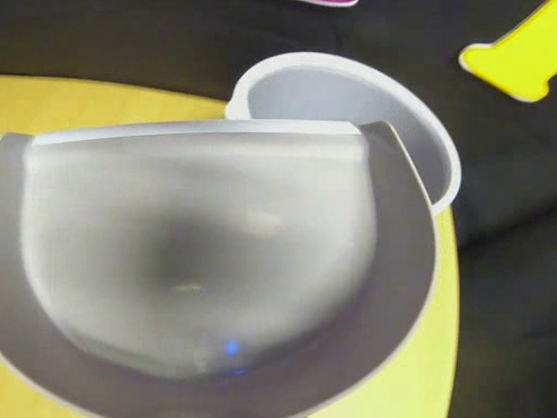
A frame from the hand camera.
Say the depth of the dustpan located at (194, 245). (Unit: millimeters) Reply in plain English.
Measured from the camera, the dustpan located at (194, 245) is 164 mm away.
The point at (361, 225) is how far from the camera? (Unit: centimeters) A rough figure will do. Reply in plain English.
Looking through the camera, the point at (361, 225) is about 17 cm away.
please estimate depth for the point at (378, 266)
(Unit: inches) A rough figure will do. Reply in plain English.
The depth of the point at (378, 266) is 6 in.
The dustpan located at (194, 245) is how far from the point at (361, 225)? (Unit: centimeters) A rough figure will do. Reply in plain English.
A straight line from the point at (361, 225) to the dustpan located at (194, 245) would be 8 cm long.
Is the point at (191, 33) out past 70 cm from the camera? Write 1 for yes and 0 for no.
0
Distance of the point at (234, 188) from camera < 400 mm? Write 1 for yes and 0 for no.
1
